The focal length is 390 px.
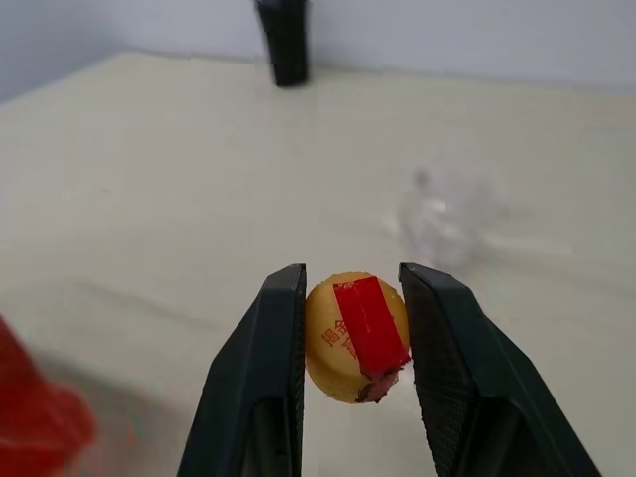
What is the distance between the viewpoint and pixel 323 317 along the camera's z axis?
0.086 metres

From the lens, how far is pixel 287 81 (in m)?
0.575

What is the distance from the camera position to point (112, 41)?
0.818 meters

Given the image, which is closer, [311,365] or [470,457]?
[470,457]

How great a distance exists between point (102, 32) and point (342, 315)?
0.967m

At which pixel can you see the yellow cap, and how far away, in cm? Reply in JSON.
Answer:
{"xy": [356, 335], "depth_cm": 8.2}

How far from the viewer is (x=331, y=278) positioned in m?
0.092

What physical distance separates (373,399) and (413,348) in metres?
0.015

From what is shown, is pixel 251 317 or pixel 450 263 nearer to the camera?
pixel 251 317

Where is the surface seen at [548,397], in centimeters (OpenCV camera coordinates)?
(3.7, 2.5, 6.1)

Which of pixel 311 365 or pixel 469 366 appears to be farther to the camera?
pixel 311 365

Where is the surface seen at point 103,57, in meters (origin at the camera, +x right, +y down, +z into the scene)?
(-0.427, -0.372, 0.791)

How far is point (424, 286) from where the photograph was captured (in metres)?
0.081

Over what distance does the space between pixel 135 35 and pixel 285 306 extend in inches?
35.92

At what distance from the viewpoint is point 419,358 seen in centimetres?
8.3

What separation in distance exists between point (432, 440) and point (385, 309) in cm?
2.7

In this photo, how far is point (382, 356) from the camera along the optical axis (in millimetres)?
80

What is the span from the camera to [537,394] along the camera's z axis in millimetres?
60
